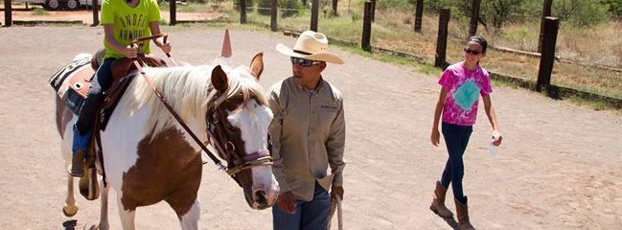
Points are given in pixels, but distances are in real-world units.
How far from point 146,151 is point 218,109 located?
2.41 ft

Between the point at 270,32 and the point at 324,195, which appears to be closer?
the point at 324,195

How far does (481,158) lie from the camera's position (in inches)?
273

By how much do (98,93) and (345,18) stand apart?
2304 cm

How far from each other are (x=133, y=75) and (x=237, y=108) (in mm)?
1119

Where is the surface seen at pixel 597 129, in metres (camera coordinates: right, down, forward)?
(4.53, 0.23, 8.73)

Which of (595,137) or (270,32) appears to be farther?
(270,32)

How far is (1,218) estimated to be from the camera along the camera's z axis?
466cm

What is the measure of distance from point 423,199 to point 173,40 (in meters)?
12.5

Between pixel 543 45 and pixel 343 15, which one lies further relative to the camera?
pixel 343 15

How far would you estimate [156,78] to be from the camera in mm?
3204

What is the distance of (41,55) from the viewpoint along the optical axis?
43.3 ft

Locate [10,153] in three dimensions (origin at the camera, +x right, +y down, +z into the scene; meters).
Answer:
(-3.49, 0.45, 6.29)

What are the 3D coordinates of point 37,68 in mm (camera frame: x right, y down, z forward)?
(-5736, -976, 11399)

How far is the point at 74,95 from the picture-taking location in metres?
3.89

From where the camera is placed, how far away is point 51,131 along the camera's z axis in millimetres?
7221

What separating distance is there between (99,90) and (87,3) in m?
26.7

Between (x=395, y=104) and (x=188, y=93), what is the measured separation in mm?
7096

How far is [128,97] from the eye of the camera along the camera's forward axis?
10.8ft

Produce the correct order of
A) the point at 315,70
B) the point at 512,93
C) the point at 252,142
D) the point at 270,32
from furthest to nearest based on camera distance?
1. the point at 270,32
2. the point at 512,93
3. the point at 315,70
4. the point at 252,142

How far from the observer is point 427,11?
27.0 metres

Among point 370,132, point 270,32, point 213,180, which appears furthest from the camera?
point 270,32

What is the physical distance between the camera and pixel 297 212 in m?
3.19
